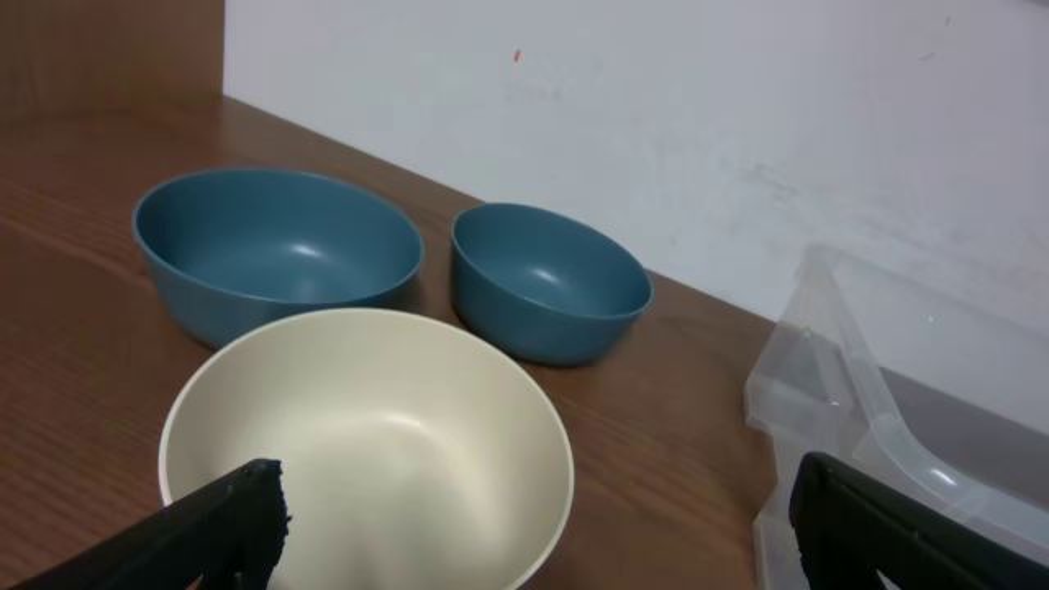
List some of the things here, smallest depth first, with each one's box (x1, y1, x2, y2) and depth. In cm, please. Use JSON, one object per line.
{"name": "white bowl", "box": [159, 310, 574, 590], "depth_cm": 29.1}
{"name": "blue bowl", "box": [133, 169, 423, 347], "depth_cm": 38.1}
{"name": "clear plastic container", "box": [746, 247, 1049, 590], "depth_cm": 45.2}
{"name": "blue bowl", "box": [452, 203, 652, 365], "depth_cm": 49.2}

